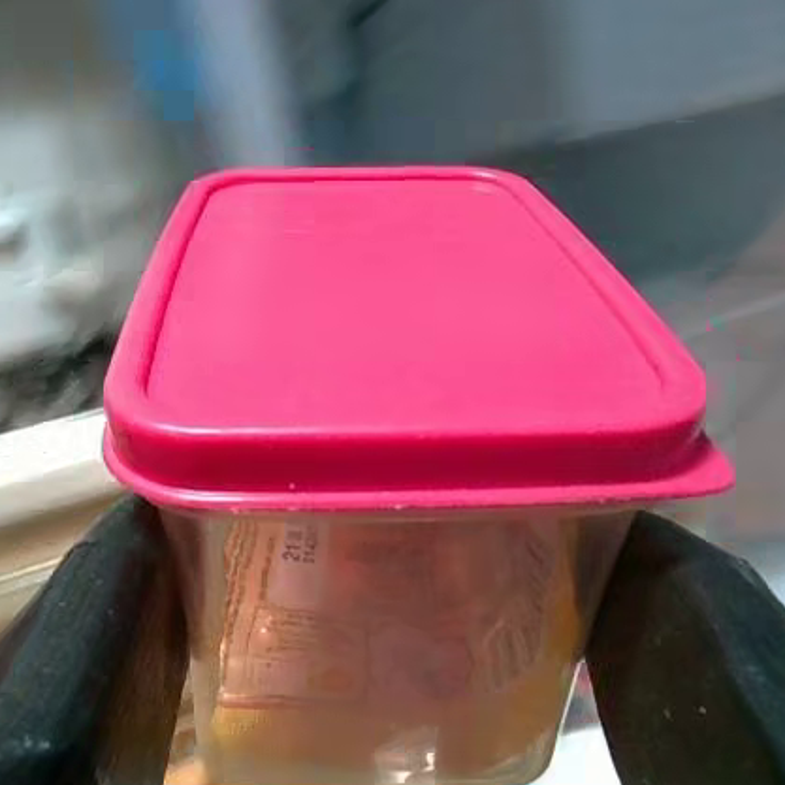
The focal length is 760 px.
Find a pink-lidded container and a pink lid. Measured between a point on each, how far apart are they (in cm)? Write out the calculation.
Pink-lidded container: at (396, 405), depth ≈ 7.3 cm
Pink lid: at (349, 339), depth ≈ 8.8 cm
Difference in the image plane ≈ 0.9 cm
Depth difference = 8.8 − 7.3 = 1.5 cm
Total distance = √(difference in the image plane² + depth difference²) = √(0.9² + 1.5²) = 1.7 cm
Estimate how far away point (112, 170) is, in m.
0.946
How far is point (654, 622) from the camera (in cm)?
8.0
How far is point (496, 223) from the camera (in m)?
0.120
